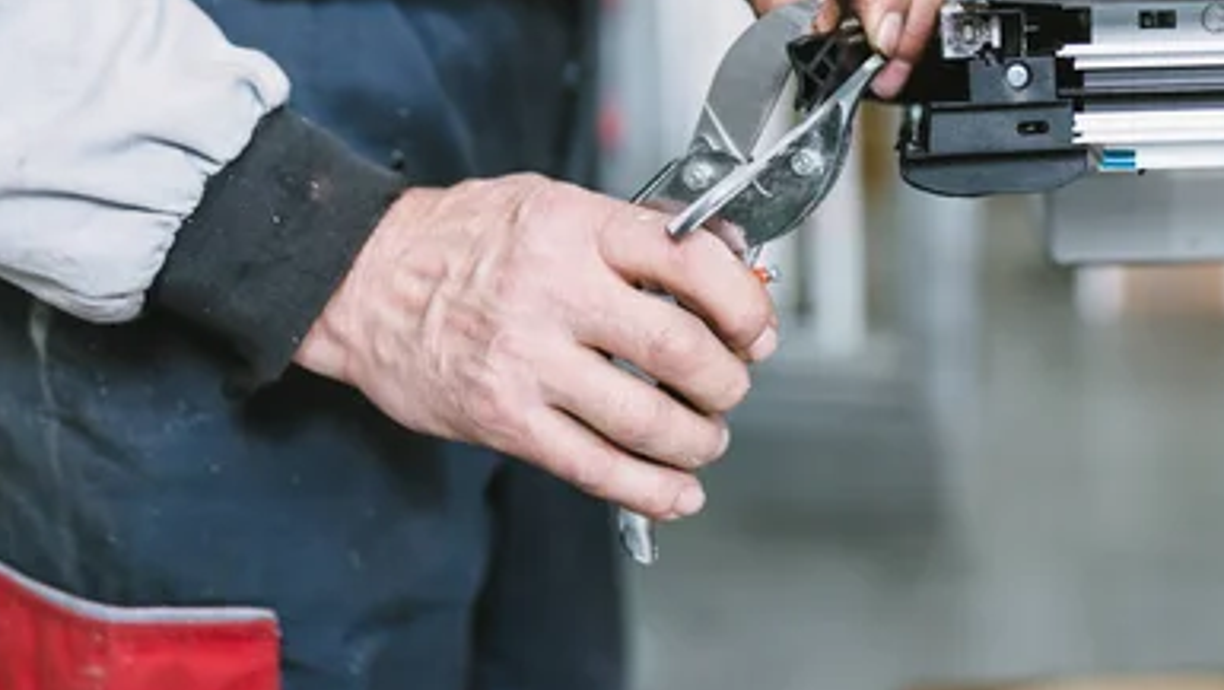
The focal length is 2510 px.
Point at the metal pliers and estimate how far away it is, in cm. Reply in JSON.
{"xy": [774, 170], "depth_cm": 95.0}
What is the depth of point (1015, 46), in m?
0.970
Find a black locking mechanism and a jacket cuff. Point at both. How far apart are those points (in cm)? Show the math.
Black locking mechanism: at (993, 103), depth ≈ 96.7 cm
Jacket cuff: at (275, 243), depth ≈ 98.0 cm
Gap in the image plane ≈ 28.5 cm
Depth gap = 98.0 − 96.7 = 1.3 cm
Straight-line distance = √(gap in the image plane² + depth gap²) = √(28.5² + 1.3²) = 28.5 cm
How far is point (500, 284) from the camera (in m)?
0.953
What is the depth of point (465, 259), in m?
0.969
